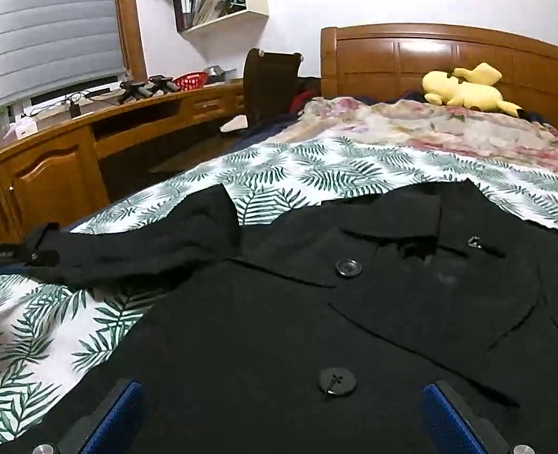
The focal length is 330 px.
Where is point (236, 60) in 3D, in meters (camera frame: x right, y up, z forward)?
(-0.261, 1.065, 1.897)

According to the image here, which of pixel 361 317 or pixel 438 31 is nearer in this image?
pixel 361 317

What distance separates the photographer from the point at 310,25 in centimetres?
161.6

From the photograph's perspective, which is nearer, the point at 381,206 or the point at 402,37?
the point at 381,206

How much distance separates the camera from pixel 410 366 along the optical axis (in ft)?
0.695

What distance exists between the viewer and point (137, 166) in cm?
129.2

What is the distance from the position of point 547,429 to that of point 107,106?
1725 millimetres

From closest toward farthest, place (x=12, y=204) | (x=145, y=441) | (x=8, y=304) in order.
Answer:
(x=145, y=441)
(x=8, y=304)
(x=12, y=204)

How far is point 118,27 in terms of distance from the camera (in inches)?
55.40

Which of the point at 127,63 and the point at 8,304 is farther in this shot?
the point at 127,63

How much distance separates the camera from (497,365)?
0.633 feet

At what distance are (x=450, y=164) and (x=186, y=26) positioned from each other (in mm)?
1770

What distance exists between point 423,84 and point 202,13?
1311 mm

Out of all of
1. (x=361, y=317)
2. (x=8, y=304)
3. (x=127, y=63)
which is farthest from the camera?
(x=127, y=63)

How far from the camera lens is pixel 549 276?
0.897 ft

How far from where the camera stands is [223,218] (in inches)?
16.24

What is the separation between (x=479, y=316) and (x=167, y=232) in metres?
0.371

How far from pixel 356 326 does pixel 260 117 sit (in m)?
1.121

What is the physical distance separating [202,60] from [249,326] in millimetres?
2088

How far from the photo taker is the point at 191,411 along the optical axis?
19.6cm

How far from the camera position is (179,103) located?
1.382 metres

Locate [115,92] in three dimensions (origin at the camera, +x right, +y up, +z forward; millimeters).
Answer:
(-786, 694, 1391)

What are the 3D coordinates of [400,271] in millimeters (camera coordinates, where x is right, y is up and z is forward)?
(124, -42, 320)
